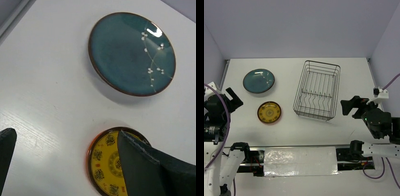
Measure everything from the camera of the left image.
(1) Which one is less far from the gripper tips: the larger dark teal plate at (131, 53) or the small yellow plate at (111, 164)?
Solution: small yellow plate
